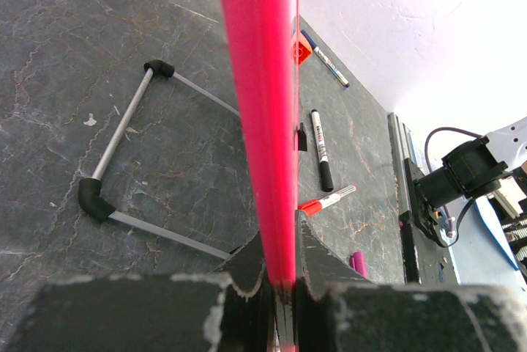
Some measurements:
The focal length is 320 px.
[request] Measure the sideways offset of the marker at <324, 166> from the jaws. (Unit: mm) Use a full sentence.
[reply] The lateral shift required before the jaws line up with the marker at <324, 166> is 44 mm to the right.
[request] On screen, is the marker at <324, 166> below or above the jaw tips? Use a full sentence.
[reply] The marker at <324, 166> appears above the jaw tips in the 2D image.
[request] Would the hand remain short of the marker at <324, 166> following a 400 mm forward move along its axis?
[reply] no
